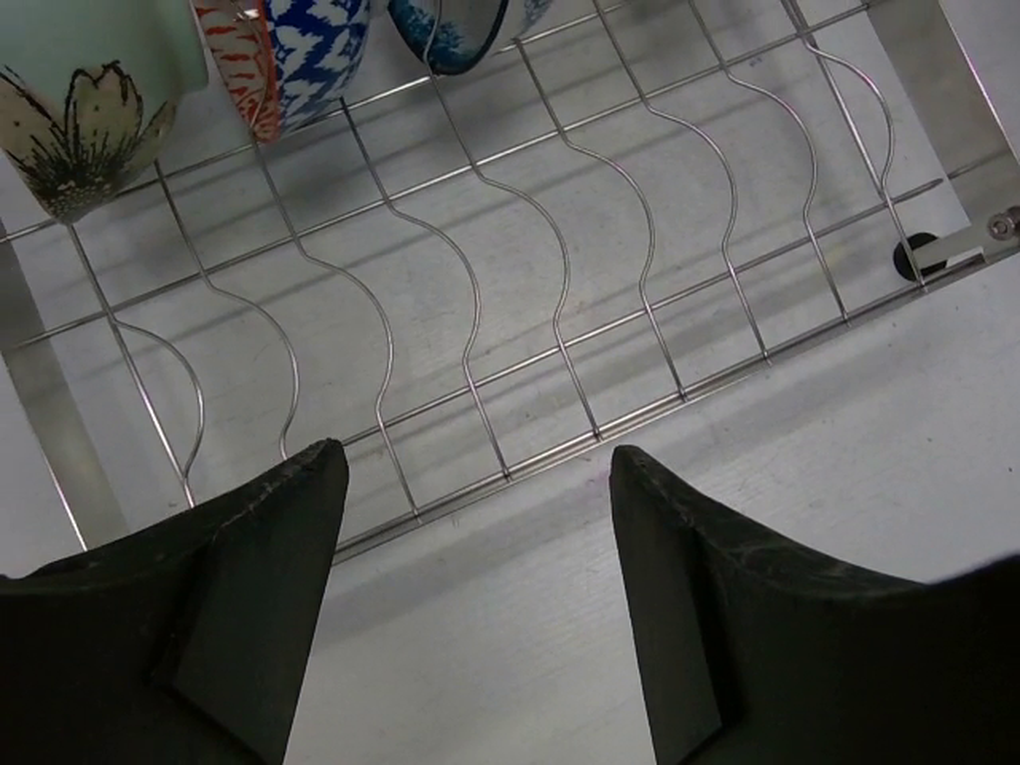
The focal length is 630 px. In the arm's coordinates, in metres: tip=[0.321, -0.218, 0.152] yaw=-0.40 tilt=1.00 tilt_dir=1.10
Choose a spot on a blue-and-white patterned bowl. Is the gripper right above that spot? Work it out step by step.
Blue-and-white patterned bowl: at (475, 27)
Spot straight below the gripper: (459, 460)
Offset right in the image ≈ 0.003 m
Offset up in the image ≈ 0.153 m
Image right, in the arm's axes = (cos(yaw), sin(yaw)) = (cos(-0.40), sin(-0.40)) = (0.921, -0.389)
Image up, in the arm's axes = (-sin(yaw), cos(yaw)) = (0.389, 0.921)
Move = offset right × image right + offset up × image up = 0.003 × (0.921, -0.389) + 0.153 × (0.389, 0.921) = (0.062, 0.140) m
Goal = tip + move = (0.321, -0.218) + (0.062, 0.140) = (0.383, -0.078) m
Distance to move = √(0.062² + 0.140²) = 0.153 m
Lined up (within 0.02 m)? 0.153 ≥ 0.02, so no
